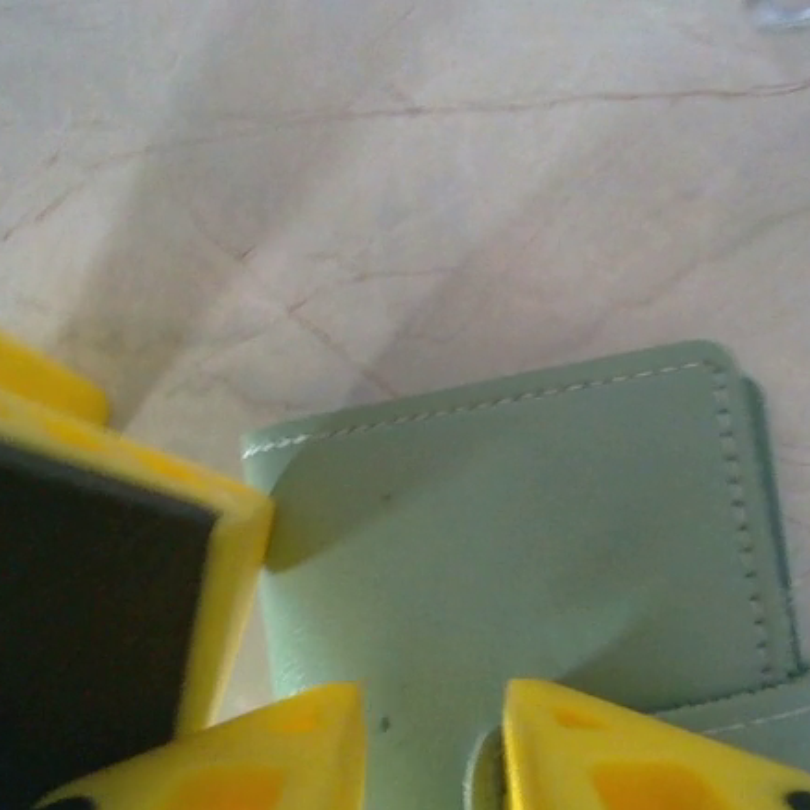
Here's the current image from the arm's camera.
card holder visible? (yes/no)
Yes.
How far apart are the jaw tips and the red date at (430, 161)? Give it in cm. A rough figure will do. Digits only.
No red date in view.
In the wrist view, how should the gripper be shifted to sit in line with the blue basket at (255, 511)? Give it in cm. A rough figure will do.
Not in view.
